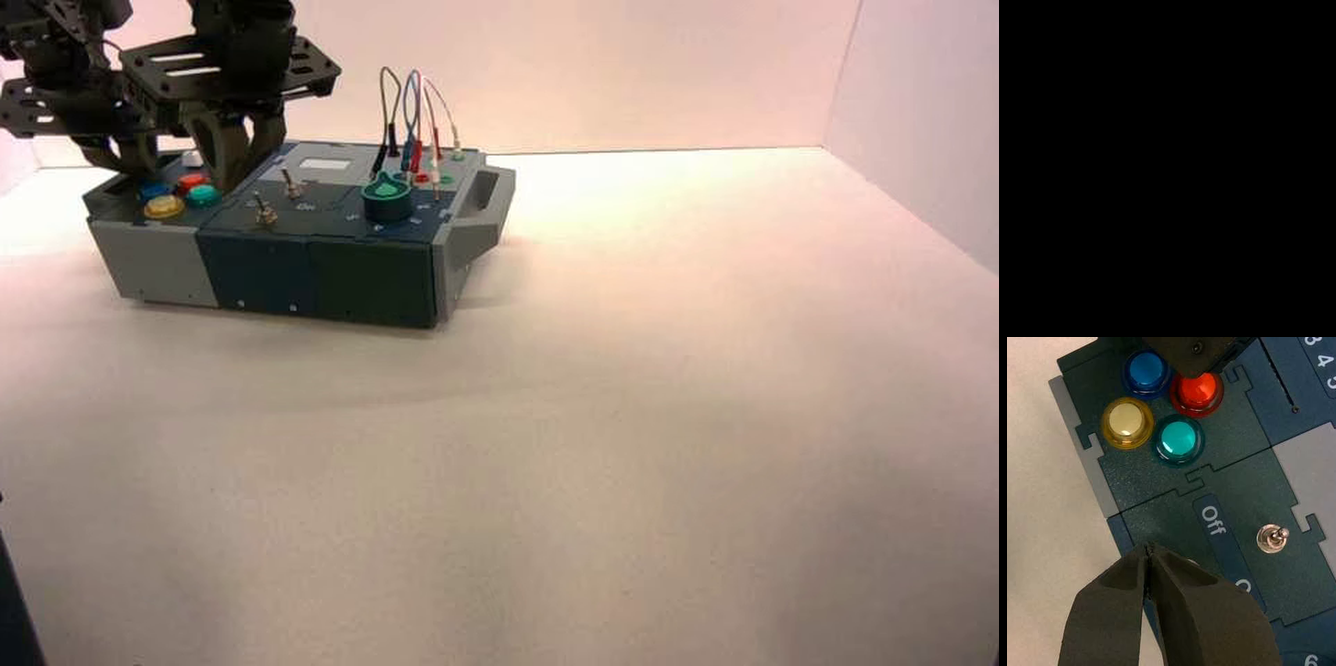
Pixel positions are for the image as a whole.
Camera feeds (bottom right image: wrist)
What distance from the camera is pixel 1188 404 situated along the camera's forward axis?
6.96 inches

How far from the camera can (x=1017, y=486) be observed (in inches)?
10.29

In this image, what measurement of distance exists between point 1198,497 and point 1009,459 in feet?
0.639

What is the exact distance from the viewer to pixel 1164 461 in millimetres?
180

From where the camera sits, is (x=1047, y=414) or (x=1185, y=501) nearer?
(x=1185, y=501)

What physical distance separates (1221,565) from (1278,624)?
1.82 inches

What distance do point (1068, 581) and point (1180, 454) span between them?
6.51 inches

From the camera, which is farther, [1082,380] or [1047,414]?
[1047,414]

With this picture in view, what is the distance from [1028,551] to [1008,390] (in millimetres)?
160

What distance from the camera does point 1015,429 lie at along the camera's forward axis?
26.5cm

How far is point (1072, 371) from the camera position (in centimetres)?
18.1

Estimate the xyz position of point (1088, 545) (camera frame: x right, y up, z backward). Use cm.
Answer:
(-7.6, -4.1, -26.0)

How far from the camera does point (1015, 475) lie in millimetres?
262

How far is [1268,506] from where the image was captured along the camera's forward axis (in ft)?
0.593

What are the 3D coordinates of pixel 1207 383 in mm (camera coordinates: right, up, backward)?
(20, 69, -175)

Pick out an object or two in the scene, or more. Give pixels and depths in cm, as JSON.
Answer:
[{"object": "yellow button", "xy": [1127, 420], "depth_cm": 17.3}]

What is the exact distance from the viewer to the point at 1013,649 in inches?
9.91
